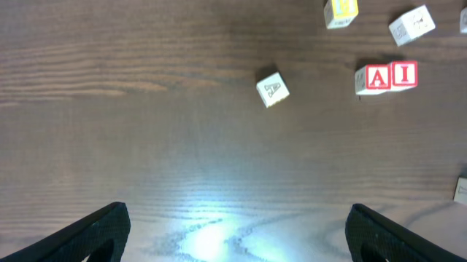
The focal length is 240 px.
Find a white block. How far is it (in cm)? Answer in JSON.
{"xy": [347, 11], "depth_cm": 28.3}
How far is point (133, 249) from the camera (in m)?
0.324
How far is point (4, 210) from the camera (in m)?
0.338
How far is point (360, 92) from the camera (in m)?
0.303
